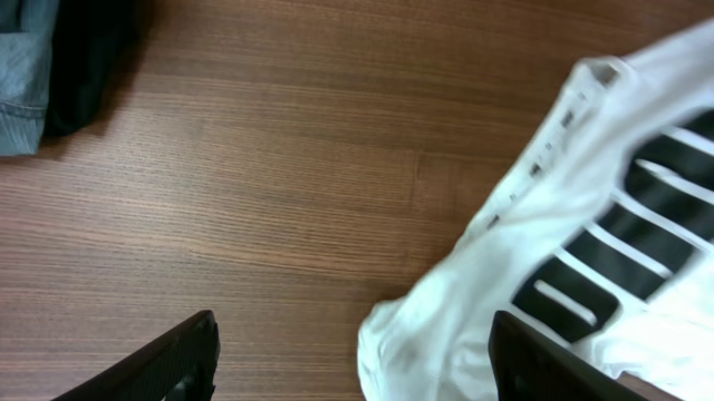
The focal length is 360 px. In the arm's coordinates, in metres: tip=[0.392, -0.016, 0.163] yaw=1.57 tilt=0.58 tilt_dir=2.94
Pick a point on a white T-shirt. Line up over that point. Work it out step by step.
White T-shirt: pixel (581, 255)
Where the gripper would land: (324, 272)
Error right in the picture ≈ 0.204 m
Error up in the picture ≈ 0.014 m
Picture right, in the arm's axes = (cos(yaw), sin(yaw)) = (cos(1.57), sin(1.57)) = (0.001, 1.000)
Picture up, in the arm's axes = (-sin(yaw), cos(yaw)) = (-1.000, 0.001)
Move = error right * picture right + error up * picture up = 0.204 * (0.001, 1.000) + 0.014 * (-1.000, 0.001) = (-0.014, 0.204) m
Target = tip + move = (0.392, -0.016) + (-0.014, 0.204) = (0.378, 0.188) m
Distance to move = sqrt((-0.014)^2 + 0.204^2) = 0.204 m
Lined up to begin with (within 0.02 m)? 0.204 >= 0.02, so no
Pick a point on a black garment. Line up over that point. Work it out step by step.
Black garment: pixel (95, 28)
Where the gripper would land: (324, 272)
Error right in the picture ≈ -0.156 m
Error up in the picture ≈ 0.161 m
Picture right, in the arm's axes = (cos(yaw), sin(yaw)) = (cos(1.57), sin(1.57)) = (0.001, 1.000)
Picture up, in the arm's axes = (-sin(yaw), cos(yaw)) = (-1.000, 0.001)
Move = error right * picture right + error up * picture up = -0.156 * (0.001, 1.000) + 0.161 * (-1.000, 0.001) = (-0.161, -0.156) m
Target = tip + move = (0.392, -0.016) + (-0.161, -0.156) = (0.231, -0.172) m
Distance to move = sqrt((-0.161)^2 + (-0.156)^2) = 0.224 m
Lined up to begin with (within 0.02 m)? 0.224 >= 0.02, so no
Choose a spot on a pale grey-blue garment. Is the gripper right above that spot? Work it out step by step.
Pale grey-blue garment: pixel (18, 104)
Where the gripper would land: (324, 272)
Error right in the picture ≈ -0.180 m
Error up in the picture ≈ 0.100 m
Picture right, in the arm's axes = (cos(yaw), sin(yaw)) = (cos(1.57), sin(1.57)) = (0.001, 1.000)
Picture up, in the arm's axes = (-sin(yaw), cos(yaw)) = (-1.000, 0.001)
Move = error right * picture right + error up * picture up = -0.180 * (0.001, 1.000) + 0.100 * (-1.000, 0.001) = (-0.100, -0.180) m
Target = tip + move = (0.392, -0.016) + (-0.100, -0.180) = (0.292, -0.196) m
Distance to move = sqrt((-0.100)^2 + (-0.180)^2) = 0.206 m
Lined up (within 0.02 m)? 0.206 >= 0.02, so no
